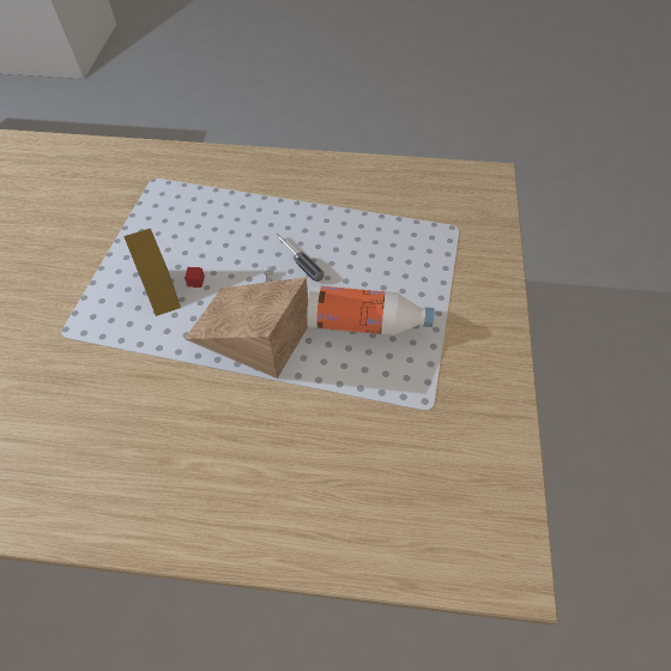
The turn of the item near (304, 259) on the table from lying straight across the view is 51 degrees.
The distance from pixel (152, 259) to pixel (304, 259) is 242 mm.
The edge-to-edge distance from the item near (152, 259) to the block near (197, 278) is 21 mm.
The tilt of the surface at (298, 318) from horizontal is 90 degrees.
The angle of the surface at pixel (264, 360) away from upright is 0 degrees.
